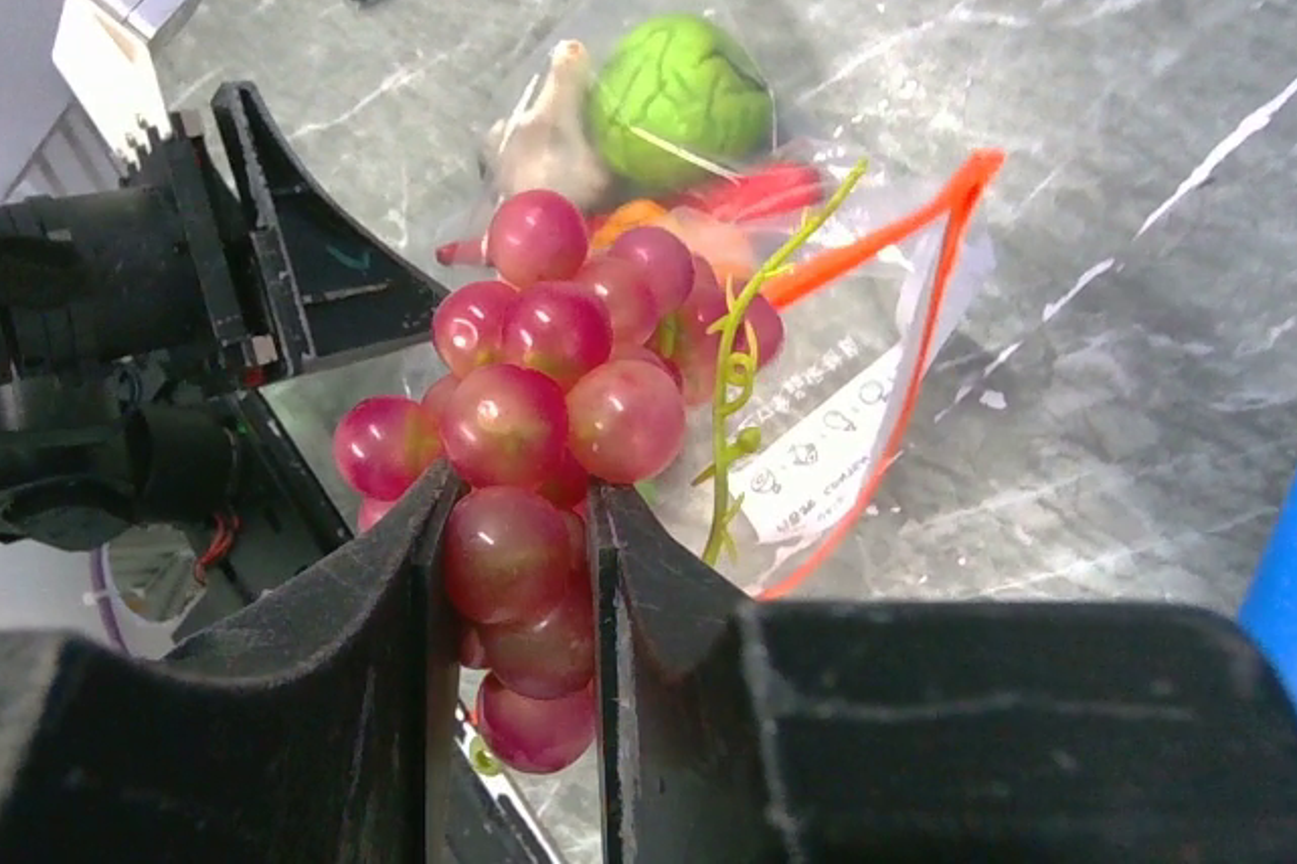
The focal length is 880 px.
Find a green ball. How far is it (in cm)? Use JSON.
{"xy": [678, 85], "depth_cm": 32.7}
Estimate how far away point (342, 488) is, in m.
0.450
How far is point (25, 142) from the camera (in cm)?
59.4
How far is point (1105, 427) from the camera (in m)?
0.305
